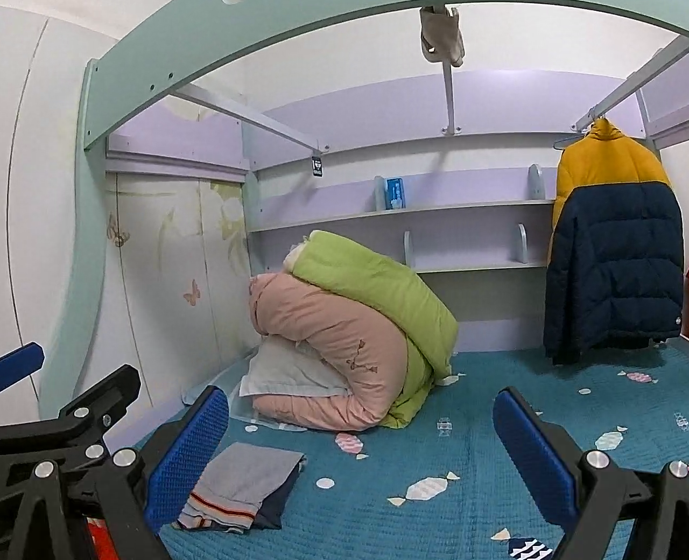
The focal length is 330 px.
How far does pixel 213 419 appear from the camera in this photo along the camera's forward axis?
0.326 feet

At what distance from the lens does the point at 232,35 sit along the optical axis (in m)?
0.461

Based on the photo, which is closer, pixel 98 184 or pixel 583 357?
pixel 98 184

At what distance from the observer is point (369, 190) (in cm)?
136.4

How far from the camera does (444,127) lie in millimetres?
1201

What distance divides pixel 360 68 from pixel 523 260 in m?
1.085

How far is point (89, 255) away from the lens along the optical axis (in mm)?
712

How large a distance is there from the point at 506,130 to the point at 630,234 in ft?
2.040

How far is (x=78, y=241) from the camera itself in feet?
2.216

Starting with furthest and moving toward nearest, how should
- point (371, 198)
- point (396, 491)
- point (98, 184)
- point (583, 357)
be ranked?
1. point (371, 198)
2. point (583, 357)
3. point (98, 184)
4. point (396, 491)

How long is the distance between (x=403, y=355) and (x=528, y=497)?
518mm

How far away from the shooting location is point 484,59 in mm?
1075

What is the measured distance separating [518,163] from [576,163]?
0.336 meters

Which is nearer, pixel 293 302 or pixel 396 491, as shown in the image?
pixel 396 491

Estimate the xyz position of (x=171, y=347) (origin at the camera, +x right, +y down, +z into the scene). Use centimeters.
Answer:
(-61.7, 23.1, 104.0)

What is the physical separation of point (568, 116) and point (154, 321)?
5.668ft

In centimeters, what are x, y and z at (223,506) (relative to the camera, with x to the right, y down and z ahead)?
(-26.0, 46.6, 53.4)

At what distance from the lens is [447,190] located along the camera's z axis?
1.254 m

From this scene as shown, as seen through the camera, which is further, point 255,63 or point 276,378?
point 255,63

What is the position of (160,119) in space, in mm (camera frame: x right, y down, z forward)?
(-657, -578, 940)

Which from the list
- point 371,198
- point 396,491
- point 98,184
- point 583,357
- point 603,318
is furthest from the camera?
point 371,198

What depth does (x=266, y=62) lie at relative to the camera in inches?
57.03

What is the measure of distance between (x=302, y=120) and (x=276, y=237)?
1.879 ft
